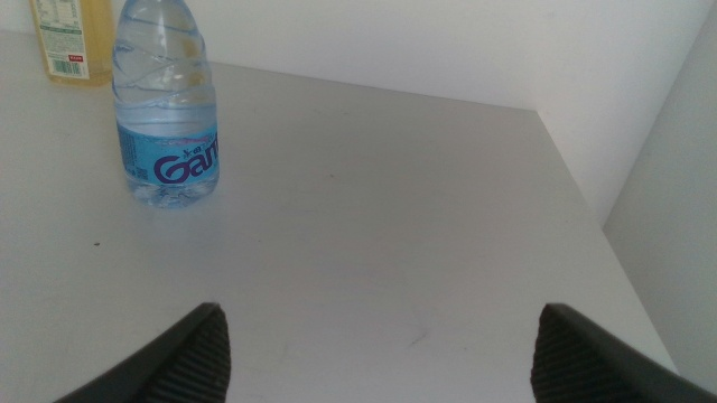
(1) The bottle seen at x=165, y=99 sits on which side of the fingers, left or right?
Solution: Left
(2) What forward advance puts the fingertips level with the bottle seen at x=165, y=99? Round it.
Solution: 22 cm
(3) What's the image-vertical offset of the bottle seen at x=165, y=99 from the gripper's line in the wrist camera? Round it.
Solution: Up by 2 cm
